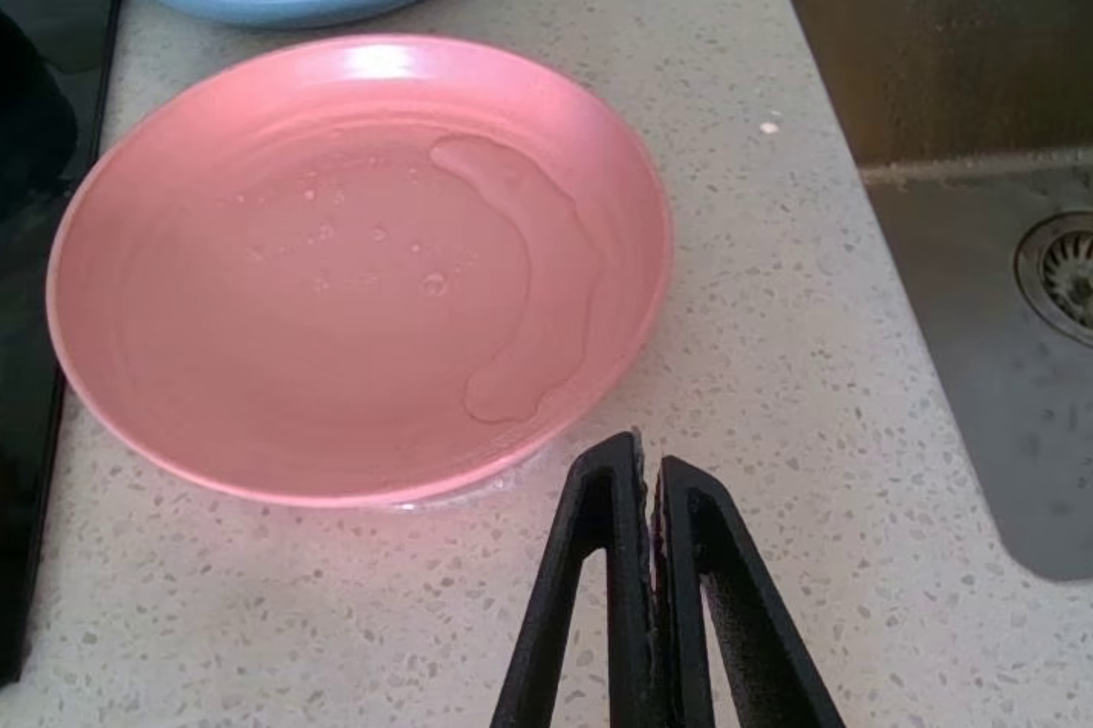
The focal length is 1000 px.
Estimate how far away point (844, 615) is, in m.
0.287
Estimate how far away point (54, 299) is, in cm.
31.5
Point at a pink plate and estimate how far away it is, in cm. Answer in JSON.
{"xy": [366, 251], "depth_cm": 36.5}
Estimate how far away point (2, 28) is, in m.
0.431
